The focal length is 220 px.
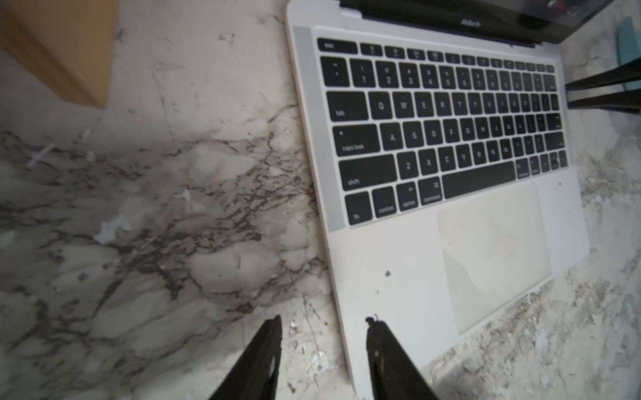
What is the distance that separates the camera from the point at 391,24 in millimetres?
147

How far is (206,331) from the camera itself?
0.339ft

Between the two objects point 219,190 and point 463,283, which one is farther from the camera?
point 463,283

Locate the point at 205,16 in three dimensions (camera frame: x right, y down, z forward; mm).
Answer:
(-57, -85, 108)

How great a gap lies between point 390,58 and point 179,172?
14.0cm

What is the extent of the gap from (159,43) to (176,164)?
0.05 m

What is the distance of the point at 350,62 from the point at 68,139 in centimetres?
13.5

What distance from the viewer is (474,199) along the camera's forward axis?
17.4cm

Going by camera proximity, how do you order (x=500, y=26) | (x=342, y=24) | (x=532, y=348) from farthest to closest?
(x=532, y=348)
(x=500, y=26)
(x=342, y=24)

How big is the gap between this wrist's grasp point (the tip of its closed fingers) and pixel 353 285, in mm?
37

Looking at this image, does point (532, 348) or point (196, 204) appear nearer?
point (196, 204)

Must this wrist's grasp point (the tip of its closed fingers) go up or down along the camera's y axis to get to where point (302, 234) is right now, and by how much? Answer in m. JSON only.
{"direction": "up", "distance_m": 0.035}

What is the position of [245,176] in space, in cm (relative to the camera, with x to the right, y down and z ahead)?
(-3.9, -1.3, 11.2)

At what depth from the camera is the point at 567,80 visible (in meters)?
0.27

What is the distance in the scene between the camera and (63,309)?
0.09 meters

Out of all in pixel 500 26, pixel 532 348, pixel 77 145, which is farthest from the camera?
pixel 532 348

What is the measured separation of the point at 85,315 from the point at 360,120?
0.15 metres

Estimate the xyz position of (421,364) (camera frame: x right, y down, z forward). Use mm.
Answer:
(63, 97, 145)

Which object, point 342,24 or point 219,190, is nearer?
point 219,190

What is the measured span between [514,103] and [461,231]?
132mm

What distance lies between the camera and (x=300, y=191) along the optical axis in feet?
0.41

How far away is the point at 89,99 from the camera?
85 mm

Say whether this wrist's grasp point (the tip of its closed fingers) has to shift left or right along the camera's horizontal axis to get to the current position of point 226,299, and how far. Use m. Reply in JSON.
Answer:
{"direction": "left", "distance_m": 0.046}

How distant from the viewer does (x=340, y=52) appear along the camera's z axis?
13.0 centimetres

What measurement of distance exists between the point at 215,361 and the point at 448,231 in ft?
0.52

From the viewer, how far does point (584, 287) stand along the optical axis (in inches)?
10.38

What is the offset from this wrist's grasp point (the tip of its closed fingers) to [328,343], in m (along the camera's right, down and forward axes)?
(0.003, 0.022, 0.030)
